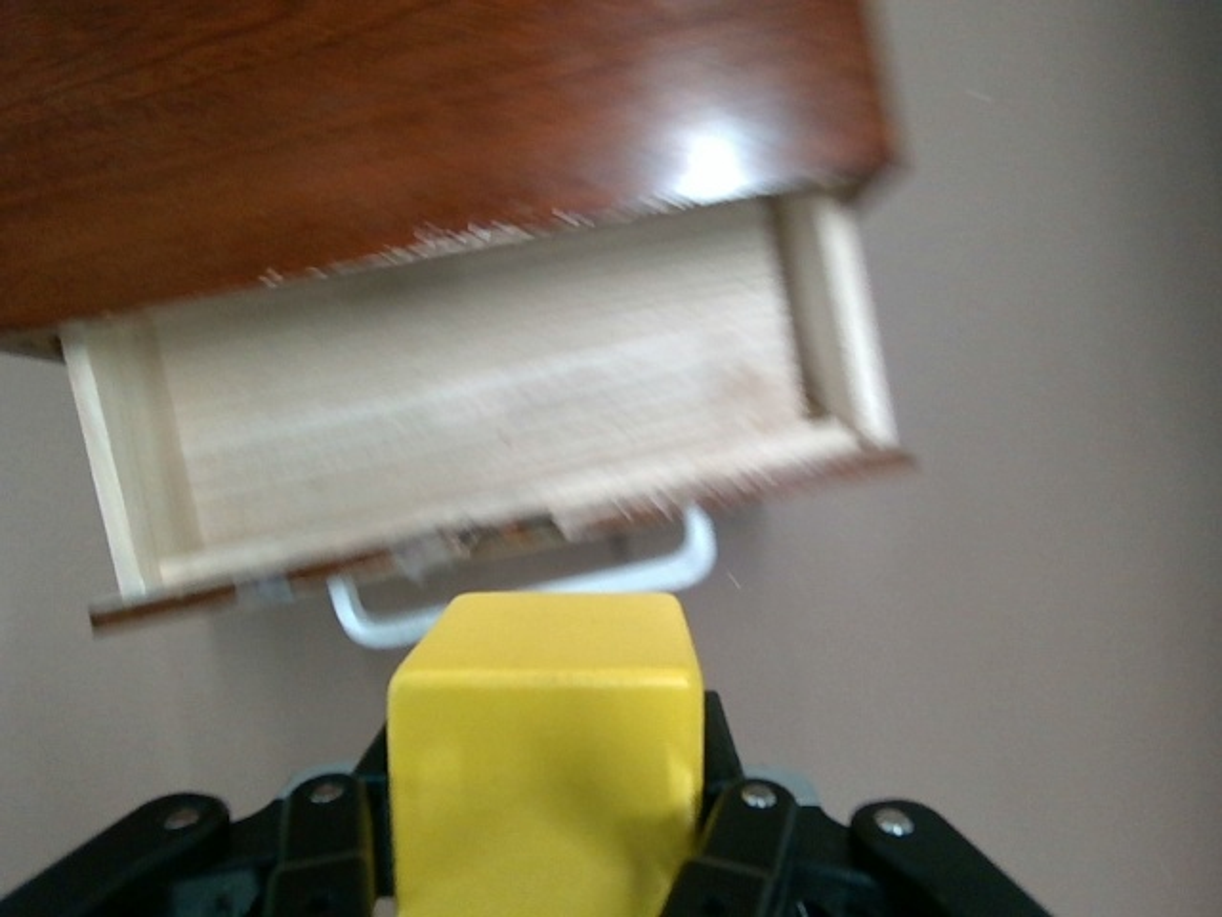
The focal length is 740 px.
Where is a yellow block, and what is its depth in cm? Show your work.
Location: (545, 721)
Opposite edges: (390, 755), (701, 755)
Size in the image = 701 − 390 = 311 px
Actual size ≈ 4.9 cm
Depth = focal length × actual size / size in the image = 740 × 4.9 / 311 = 11.7 cm
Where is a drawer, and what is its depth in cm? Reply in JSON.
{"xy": [569, 386], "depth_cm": 34.8}
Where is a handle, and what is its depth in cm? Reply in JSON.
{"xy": [676, 572], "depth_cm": 31.9}
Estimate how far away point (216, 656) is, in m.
0.464
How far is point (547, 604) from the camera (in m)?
0.152
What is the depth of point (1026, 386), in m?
0.475
